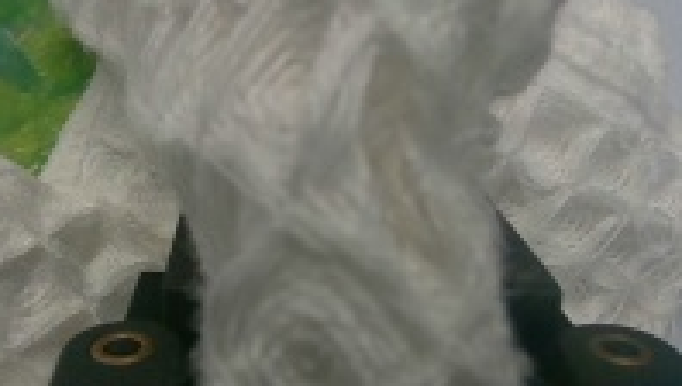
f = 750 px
The depth of the spot at pixel column 77, row 342 is 0.08 m.
Measured from the camera, the spot at pixel column 277, row 356 is 0.07 m away.
Relative to the camera, the spot at pixel column 466, row 377 sits at a depth of 0.07 m.
Of the spot at pixel column 604, row 363 and the spot at pixel column 77, row 101, the one in front from the camera's view is the spot at pixel column 604, row 363.
Comparing the spot at pixel column 87, row 63 with the spot at pixel column 198, row 363, the nearer to the camera is the spot at pixel column 198, row 363.
Taking depth into account, the spot at pixel column 277, row 356 and the spot at pixel column 604, row 363 are 0.03 m apart.
The actual distance between the spot at pixel column 466, row 377 and the spot at pixel column 77, row 101 is close to 0.07 m.
